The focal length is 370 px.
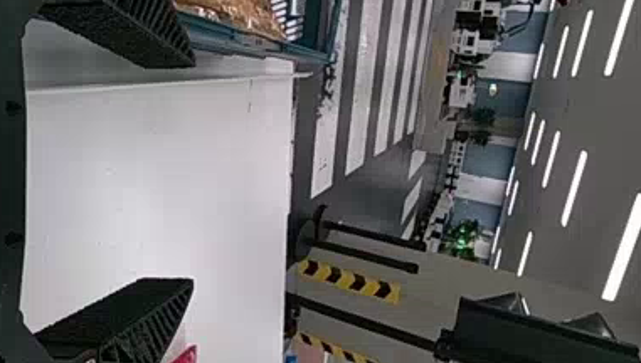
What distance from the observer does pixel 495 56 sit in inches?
518.80

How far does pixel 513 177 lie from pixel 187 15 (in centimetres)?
1408.7

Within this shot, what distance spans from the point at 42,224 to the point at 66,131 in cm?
8.8

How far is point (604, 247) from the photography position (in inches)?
158.55

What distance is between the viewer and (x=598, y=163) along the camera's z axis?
15.766 feet

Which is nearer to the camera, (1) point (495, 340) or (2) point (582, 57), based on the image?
(1) point (495, 340)

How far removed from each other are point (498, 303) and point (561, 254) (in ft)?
15.56

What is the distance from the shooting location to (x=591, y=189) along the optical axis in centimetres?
485.0

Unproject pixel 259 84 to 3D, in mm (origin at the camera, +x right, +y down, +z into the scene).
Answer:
(-100, -162, 608)

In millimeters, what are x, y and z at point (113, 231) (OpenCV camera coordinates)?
(-229, 55, 411)

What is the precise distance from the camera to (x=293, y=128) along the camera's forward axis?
7.670 feet

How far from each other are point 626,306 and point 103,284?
3393mm

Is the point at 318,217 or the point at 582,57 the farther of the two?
the point at 582,57

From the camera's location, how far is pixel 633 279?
3.28m

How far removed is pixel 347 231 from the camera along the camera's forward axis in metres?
3.04

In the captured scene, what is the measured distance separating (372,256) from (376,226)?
2.63 metres

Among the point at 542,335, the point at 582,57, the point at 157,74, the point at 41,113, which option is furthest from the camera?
the point at 582,57

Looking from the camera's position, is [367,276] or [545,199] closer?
[367,276]

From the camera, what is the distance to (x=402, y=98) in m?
5.04

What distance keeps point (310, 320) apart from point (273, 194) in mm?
2432

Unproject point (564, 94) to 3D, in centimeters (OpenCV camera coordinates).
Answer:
(519.9, -184.9, 751.3)

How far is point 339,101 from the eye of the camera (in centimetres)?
293.6

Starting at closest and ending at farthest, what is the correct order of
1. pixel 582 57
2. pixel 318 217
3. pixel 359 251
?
pixel 359 251, pixel 318 217, pixel 582 57
